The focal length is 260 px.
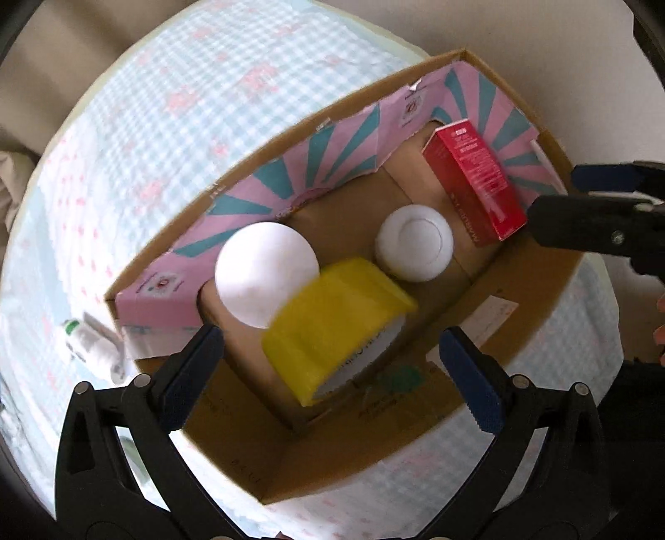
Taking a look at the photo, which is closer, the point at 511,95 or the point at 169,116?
the point at 511,95

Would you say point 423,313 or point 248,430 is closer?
point 248,430

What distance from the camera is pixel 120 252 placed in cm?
20.9

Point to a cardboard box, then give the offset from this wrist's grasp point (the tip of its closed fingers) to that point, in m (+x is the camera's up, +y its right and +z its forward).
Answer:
[491, 328], offset (-0.009, 0.096, -0.003)

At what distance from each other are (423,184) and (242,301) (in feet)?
0.564

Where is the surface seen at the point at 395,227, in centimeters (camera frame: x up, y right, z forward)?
(1.8, 4.1, 16.5)

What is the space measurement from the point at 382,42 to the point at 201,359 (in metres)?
0.356

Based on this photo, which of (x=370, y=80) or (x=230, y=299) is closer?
(x=230, y=299)

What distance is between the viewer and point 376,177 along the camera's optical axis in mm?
206

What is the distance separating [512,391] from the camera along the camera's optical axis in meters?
0.056

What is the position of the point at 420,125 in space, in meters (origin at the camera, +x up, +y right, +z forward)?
(0.120, 0.082, 0.205)

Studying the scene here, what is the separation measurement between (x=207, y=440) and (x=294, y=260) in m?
0.131

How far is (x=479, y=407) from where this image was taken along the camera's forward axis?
0.064m

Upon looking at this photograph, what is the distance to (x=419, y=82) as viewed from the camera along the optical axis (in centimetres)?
13.9

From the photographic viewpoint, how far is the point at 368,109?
0.458 ft

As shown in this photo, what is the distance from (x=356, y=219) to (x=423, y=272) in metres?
0.071

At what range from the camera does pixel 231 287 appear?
147 mm

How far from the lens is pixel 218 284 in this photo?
147mm

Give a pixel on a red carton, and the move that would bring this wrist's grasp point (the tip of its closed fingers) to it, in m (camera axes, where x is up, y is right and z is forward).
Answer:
(474,183), offset (0.090, 0.109, 0.038)

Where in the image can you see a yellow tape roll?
[337, 328]
